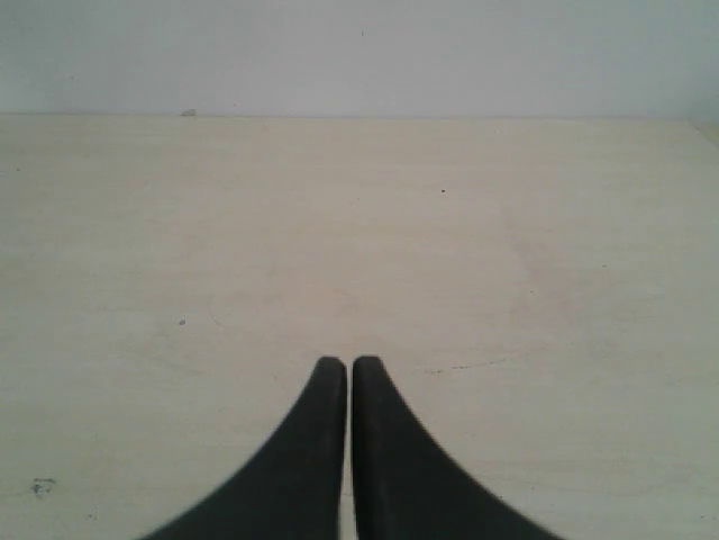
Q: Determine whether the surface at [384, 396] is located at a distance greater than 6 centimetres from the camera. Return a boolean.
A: true
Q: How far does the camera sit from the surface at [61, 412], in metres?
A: Somewhere near 0.319 metres.
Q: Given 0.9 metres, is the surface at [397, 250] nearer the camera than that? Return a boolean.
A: true
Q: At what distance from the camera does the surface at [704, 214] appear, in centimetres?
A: About 48.4 centimetres from the camera.
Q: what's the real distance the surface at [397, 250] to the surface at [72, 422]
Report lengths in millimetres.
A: My estimate is 251 millimetres.
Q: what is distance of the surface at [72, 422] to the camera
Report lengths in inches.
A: Maybe 12.3 inches.
